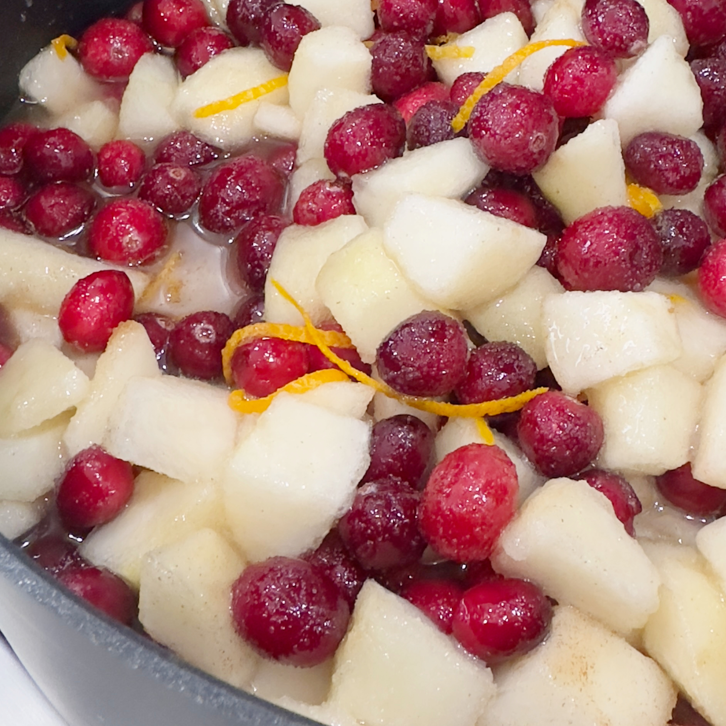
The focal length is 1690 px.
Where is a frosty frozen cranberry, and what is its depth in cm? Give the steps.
Location: (468, 502)
Edges: (446, 558), (491, 446)
Size in pixels = √((491 − 446)² + (558 − 446)²) = 121 px
Actual size ≈ 1.7 cm
Depth = focal length × actual size / size in pixels = 1690 × 1.7 / 121 = 23.7 cm
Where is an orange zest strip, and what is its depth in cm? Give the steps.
Location: (401, 397)
Edges: (275, 288), (512, 411)
Size in pixels = √((512 − 275)² + (411 − 288)²) = 267 px
Actual size ≈ 4.0 cm
Depth = focal length × actual size / size in pixels = 1690 × 4.0 / 267 = 25.3 cm
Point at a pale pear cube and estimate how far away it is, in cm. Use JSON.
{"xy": [703, 643], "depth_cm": 23.1}
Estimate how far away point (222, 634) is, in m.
0.228
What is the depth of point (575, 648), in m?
0.228
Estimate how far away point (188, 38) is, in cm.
31.6
